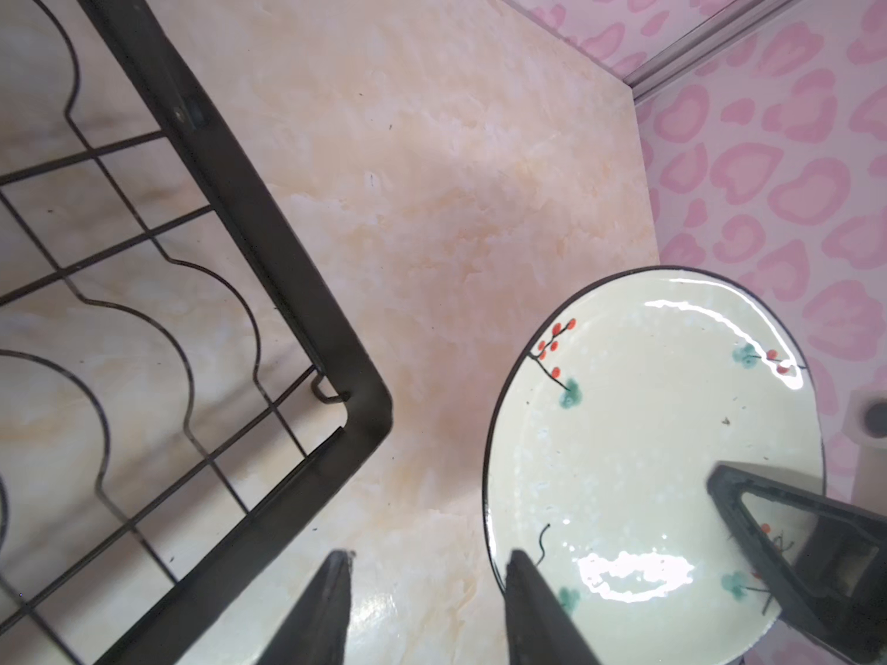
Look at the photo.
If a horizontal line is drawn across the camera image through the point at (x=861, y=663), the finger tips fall above it.
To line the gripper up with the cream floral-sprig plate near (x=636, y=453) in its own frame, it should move 11.1 cm to the right and 5.2 cm down.
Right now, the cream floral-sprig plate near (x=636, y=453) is 15.8 cm from the gripper tips.
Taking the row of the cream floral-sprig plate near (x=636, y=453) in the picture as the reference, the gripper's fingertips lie below it.
